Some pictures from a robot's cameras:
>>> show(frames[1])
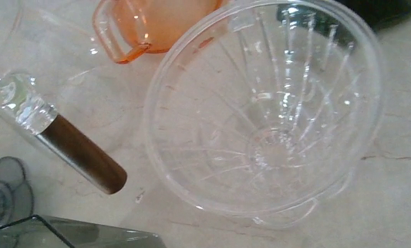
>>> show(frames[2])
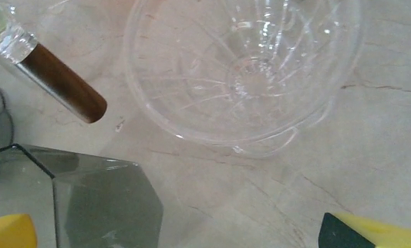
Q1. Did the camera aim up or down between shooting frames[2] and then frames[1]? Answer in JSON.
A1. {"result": "up"}

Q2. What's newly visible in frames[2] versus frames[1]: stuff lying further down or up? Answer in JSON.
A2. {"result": "down"}

